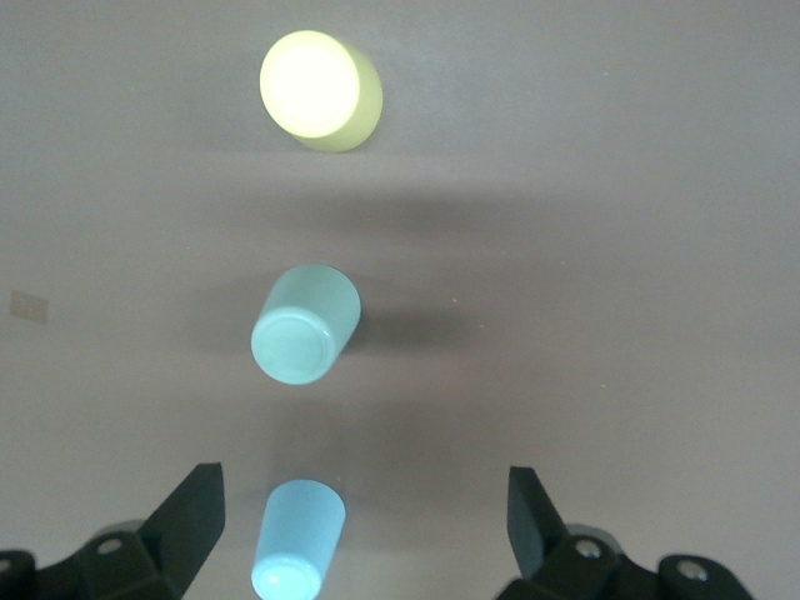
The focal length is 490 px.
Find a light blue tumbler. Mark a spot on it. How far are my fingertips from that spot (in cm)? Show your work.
Where the fingertips would meet: pixel (371, 478), depth ≈ 16.4 cm
Light blue tumbler: pixel (304, 515), depth ≈ 42.1 cm
Ahead = object depth - fingertip depth = 42.1 - 16.4 = 25.7 cm
Right of the fingertips ≈ -7.6 cm
Down from the fingertips ≈ 12.7 cm
Straight-line distance = √(ahead² + right² + down²) = √(25.7² + (-7.6)² + 12.7²) = 29.7 cm
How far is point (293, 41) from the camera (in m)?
0.26
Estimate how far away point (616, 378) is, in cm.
41.9
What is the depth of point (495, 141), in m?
0.36
